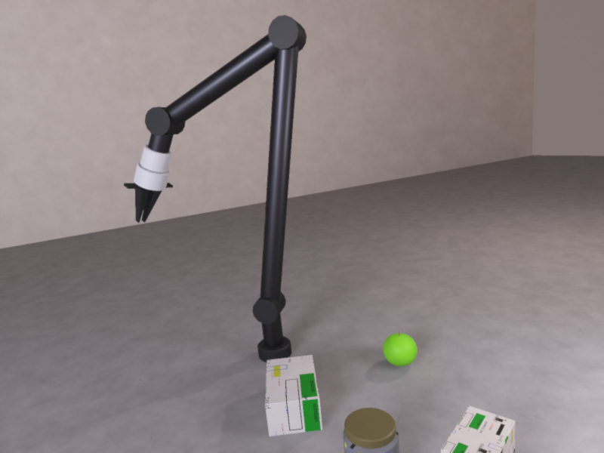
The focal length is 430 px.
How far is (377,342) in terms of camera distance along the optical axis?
3.660ft

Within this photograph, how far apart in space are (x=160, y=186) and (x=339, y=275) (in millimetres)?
812

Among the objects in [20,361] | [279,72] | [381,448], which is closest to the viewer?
[381,448]

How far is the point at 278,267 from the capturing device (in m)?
1.024

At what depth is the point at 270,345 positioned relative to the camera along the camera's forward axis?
1.069m

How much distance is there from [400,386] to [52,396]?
0.799m

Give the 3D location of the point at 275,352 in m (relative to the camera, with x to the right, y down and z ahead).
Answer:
(-0.063, 0.308, 1.053)

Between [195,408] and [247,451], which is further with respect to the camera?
[195,408]

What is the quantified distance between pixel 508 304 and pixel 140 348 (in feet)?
3.477

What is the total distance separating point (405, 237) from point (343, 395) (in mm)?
1275

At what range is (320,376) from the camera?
988 mm

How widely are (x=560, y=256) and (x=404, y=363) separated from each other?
3.277 feet

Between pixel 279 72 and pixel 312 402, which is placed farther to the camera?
pixel 279 72

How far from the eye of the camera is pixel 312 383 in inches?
33.28

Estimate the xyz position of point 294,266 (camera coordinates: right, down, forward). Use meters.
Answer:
(-0.033, 0.165, 1.803)

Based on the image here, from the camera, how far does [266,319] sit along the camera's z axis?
3.419 ft

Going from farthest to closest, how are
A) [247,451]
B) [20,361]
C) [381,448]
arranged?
1. [20,361]
2. [247,451]
3. [381,448]

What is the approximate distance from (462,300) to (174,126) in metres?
0.958

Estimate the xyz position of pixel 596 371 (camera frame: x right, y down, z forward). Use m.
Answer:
(0.620, 0.304, 0.911)

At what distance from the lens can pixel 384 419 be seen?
0.667m

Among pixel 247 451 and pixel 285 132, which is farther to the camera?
pixel 285 132

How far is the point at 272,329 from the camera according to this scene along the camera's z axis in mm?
1059

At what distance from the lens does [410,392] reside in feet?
2.944
